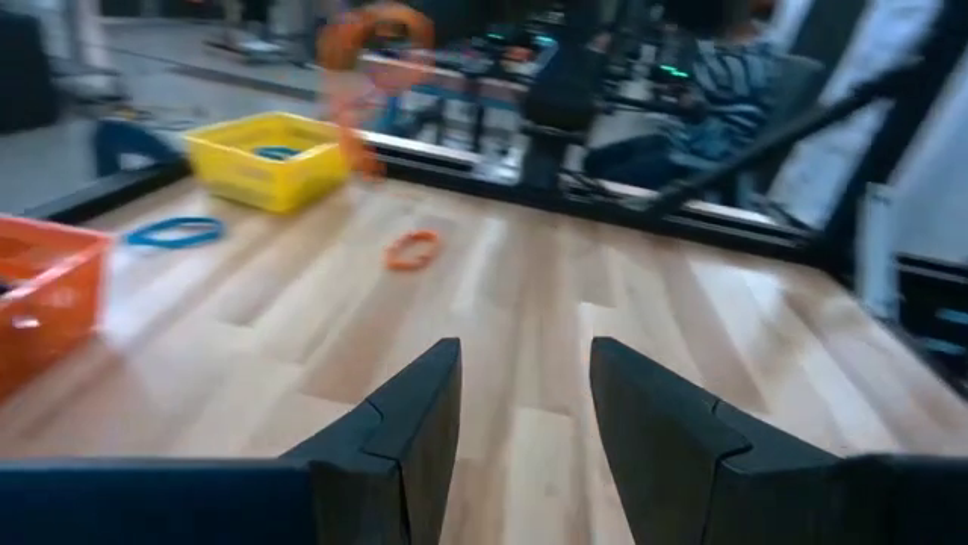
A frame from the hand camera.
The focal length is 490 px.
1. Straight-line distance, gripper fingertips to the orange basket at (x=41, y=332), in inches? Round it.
~11 inches
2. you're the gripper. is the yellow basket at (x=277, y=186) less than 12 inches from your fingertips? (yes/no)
no
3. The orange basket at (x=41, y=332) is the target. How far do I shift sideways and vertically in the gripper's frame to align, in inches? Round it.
left 9 inches / down 2 inches
